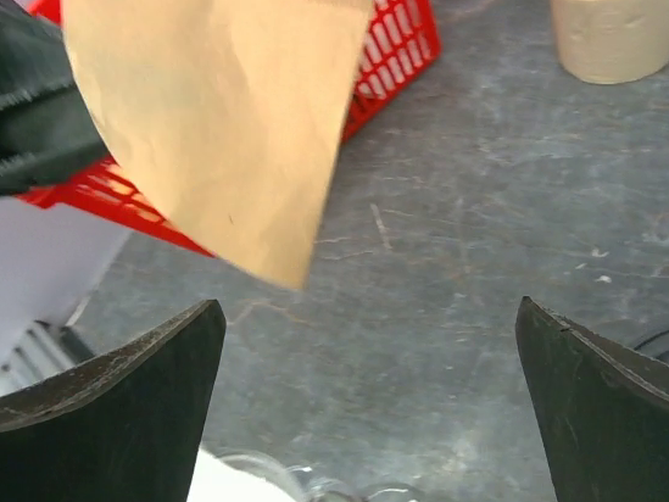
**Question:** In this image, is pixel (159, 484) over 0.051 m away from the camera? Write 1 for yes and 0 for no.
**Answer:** 1

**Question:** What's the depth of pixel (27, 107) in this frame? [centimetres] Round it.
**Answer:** It's 20 cm away.

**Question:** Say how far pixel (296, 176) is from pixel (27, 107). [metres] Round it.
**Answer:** 0.10 m

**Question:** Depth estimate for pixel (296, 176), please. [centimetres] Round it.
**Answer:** Depth: 20 cm.

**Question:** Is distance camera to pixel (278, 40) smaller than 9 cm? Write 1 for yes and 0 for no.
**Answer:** 0

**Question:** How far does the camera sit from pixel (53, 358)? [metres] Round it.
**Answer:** I'd estimate 0.75 m.

